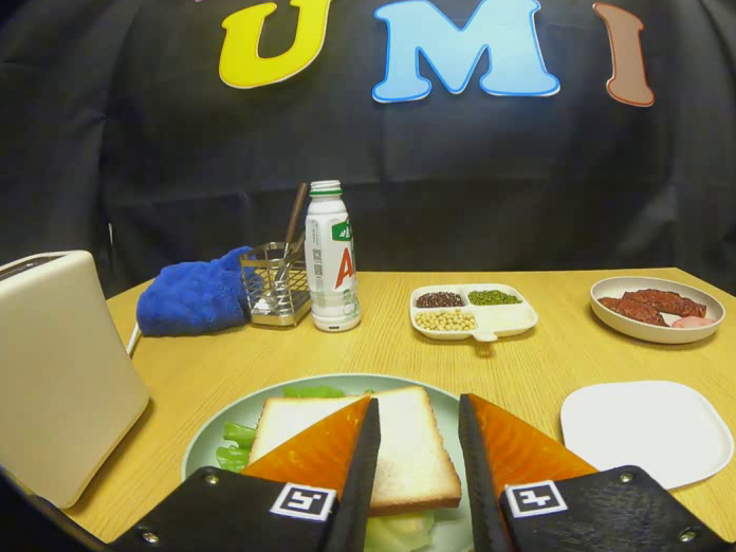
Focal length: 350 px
distance from the blue oven mitt at (195, 296) to the green cap at (327, 190): 0.247 metres.
the green cap at (327, 190) compared to the round pale-green plate at (207, 441), nearer: The round pale-green plate.
depth reading for the blue oven mitt at (195, 296): 0.442 metres.
camera distance difference point (416, 333) vs the light wooden table at (540, 362): 0.101 metres.
camera-to-white rounded-square tray at (646, 430) distance: 0.177 metres.
camera-nearest of point (145, 284) and point (620, 308): Point (620, 308).
estimated depth of point (408, 117): 0.583 metres.
